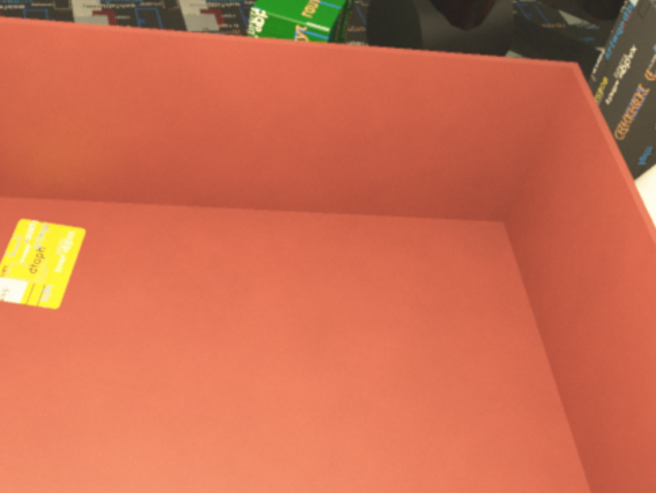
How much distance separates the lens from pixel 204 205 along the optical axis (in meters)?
0.751

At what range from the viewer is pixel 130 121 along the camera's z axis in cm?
67.9

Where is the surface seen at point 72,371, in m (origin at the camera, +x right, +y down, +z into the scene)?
(-0.183, 0.089, 0.614)

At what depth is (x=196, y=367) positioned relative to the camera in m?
0.635

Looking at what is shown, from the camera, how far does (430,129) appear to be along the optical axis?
71.5 cm

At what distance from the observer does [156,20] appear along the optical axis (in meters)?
2.246

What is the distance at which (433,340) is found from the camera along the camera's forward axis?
2.267ft

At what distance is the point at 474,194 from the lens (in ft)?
2.538

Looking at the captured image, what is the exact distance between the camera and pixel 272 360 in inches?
25.62

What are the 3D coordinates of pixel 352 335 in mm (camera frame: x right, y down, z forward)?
(19, 69, 681)

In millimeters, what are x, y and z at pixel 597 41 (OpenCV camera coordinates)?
(759, -578, 2529)

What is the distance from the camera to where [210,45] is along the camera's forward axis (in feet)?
2.092
